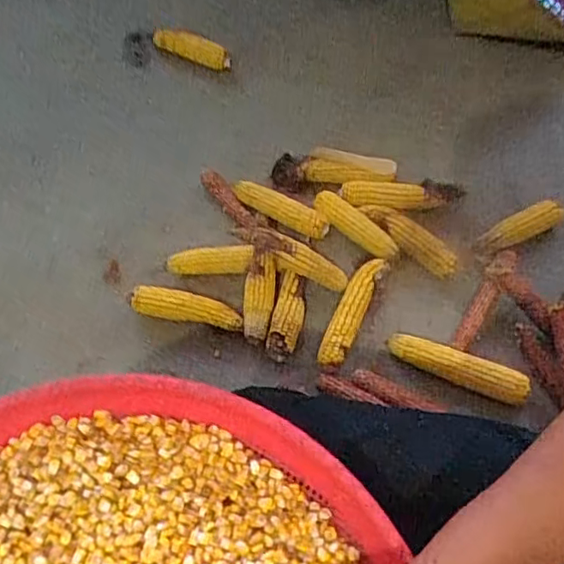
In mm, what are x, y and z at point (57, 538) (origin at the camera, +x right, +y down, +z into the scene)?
(-167, 192, 437)

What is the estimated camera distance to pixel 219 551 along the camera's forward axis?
42.0 cm

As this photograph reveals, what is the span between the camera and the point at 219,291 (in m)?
0.99

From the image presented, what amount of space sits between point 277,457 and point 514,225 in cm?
71.3

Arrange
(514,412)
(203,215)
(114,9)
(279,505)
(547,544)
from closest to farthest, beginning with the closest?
1. (547,544)
2. (279,505)
3. (514,412)
4. (203,215)
5. (114,9)

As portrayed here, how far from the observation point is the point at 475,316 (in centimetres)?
91.7

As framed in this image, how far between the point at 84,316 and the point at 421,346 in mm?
558

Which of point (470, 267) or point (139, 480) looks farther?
point (470, 267)

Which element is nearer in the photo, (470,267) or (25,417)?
(25,417)

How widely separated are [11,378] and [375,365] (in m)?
0.61

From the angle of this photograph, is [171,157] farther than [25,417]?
Yes

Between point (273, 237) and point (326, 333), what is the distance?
0.566 feet

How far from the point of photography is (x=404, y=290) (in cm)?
98.2

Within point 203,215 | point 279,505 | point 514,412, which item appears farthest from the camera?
point 203,215

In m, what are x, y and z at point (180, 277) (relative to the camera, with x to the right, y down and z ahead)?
(-0.175, -0.008, 1.017)

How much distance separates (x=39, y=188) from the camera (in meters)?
1.12

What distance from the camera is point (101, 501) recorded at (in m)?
0.44

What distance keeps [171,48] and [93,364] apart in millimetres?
713

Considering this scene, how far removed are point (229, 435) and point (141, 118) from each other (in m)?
0.83

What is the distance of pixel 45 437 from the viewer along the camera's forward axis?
467 mm

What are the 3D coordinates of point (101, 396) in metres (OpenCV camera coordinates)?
(-0.140, 0.089, 0.457)

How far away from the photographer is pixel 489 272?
94.0 cm

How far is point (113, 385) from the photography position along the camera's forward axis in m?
0.45
